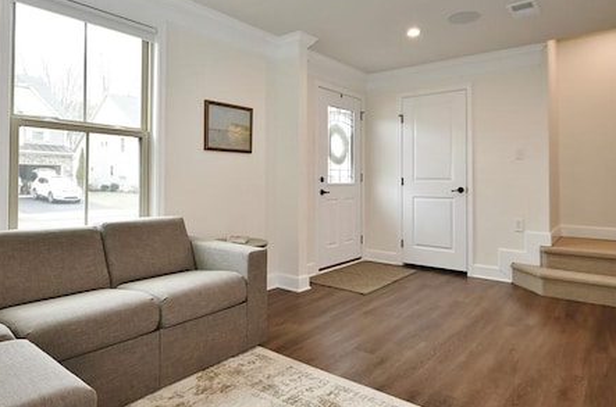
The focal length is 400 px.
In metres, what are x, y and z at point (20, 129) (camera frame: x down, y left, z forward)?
(-0.46, 1.79, 2.46)

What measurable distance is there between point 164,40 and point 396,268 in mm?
3623

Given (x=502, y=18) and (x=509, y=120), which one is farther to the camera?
(x=509, y=120)

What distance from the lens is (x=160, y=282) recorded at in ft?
8.05

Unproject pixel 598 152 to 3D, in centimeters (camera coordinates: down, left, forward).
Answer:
(-61, -336, 462)

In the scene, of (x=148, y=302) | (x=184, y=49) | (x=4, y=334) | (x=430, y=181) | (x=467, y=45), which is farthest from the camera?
(x=430, y=181)

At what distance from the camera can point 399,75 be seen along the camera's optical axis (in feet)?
16.8

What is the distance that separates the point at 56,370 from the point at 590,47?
5788 millimetres

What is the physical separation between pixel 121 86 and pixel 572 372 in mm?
3509

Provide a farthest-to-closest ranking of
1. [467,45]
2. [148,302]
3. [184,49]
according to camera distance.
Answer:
[467,45]
[184,49]
[148,302]

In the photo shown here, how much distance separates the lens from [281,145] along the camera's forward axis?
4.12 metres

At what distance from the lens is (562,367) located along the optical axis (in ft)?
8.15

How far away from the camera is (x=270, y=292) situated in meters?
4.05

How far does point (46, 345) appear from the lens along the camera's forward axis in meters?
1.77

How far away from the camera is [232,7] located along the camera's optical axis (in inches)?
128

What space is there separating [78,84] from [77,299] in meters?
1.50

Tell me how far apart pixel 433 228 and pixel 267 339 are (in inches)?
112

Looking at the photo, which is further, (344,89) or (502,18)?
(344,89)

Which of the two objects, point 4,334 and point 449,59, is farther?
point 449,59

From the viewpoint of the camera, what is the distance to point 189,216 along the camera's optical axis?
3.41 m

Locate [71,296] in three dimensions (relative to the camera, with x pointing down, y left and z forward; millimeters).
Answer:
(491, 1267, 2205)

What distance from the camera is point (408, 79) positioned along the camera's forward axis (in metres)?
5.08

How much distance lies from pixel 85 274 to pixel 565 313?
144 inches
